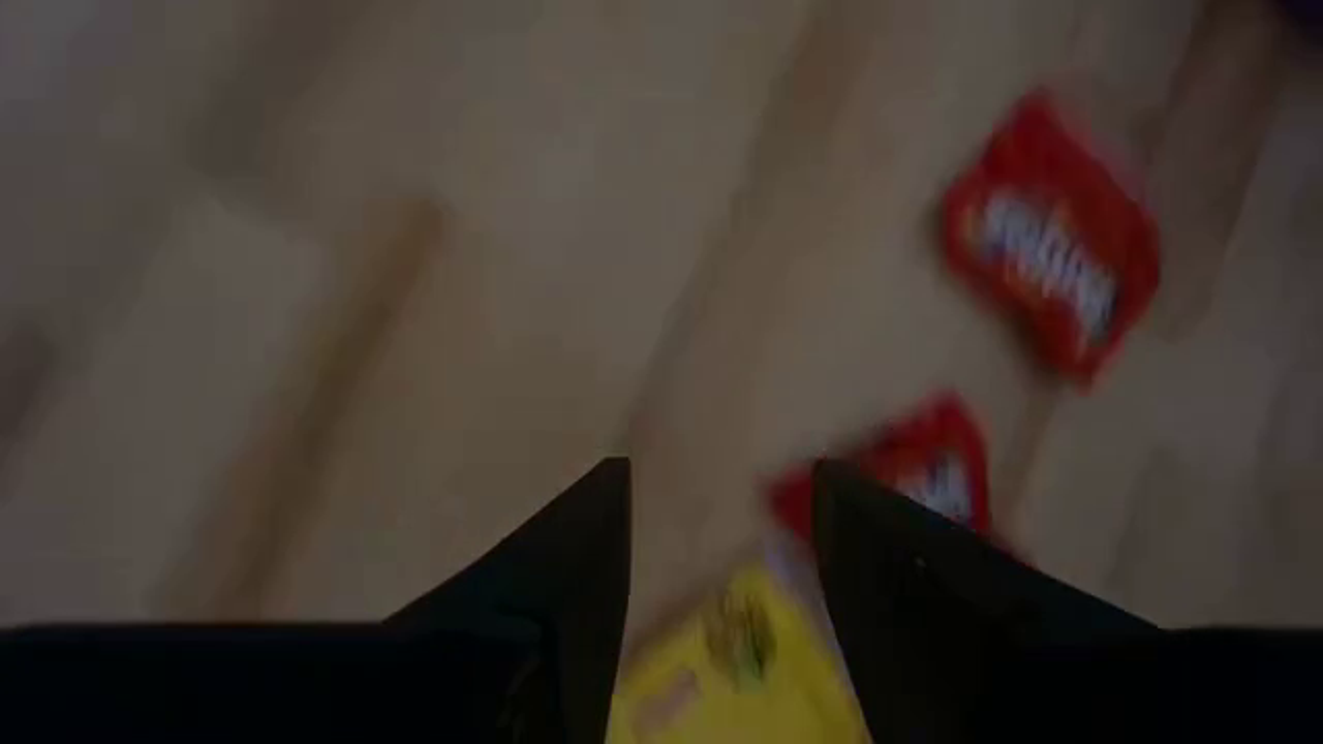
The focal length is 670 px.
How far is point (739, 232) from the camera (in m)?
0.210
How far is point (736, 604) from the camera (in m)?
0.197
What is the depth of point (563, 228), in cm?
19.6
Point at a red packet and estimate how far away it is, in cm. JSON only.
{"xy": [1049, 230], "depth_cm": 22.7}
